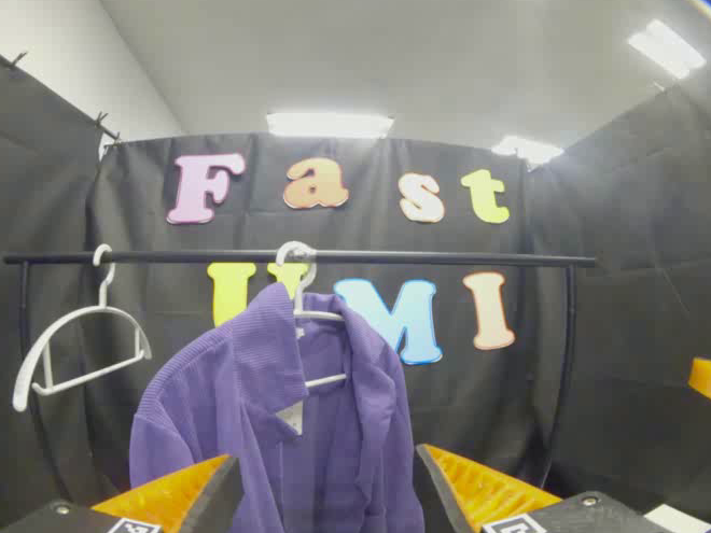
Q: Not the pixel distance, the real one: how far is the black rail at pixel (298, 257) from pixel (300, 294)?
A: 5.3 centimetres
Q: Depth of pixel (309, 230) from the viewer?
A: 118.7 centimetres
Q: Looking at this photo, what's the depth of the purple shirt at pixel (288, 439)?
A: 39.2 centimetres
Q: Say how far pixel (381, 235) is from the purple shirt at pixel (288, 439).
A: 93.5 centimetres
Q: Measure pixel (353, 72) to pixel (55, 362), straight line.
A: 282.4 centimetres
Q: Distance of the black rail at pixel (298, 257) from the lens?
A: 42.8 centimetres
